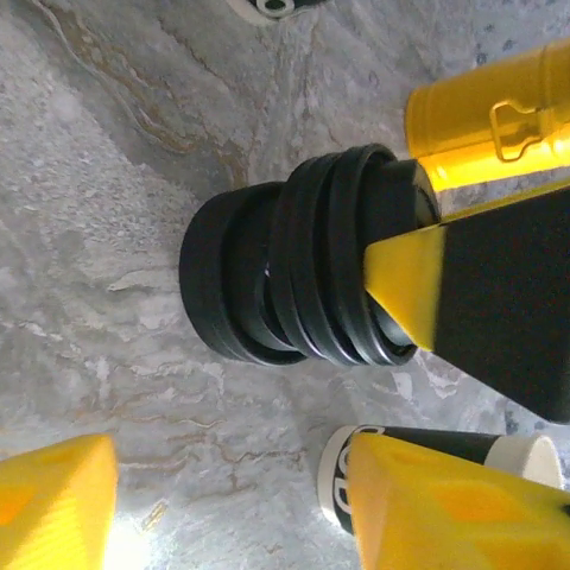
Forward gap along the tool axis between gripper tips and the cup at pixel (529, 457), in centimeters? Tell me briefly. Something like 9.0 cm.
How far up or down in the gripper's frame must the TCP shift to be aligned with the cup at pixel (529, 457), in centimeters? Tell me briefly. Go 9.1 cm down.
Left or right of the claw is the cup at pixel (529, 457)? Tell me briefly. Right!
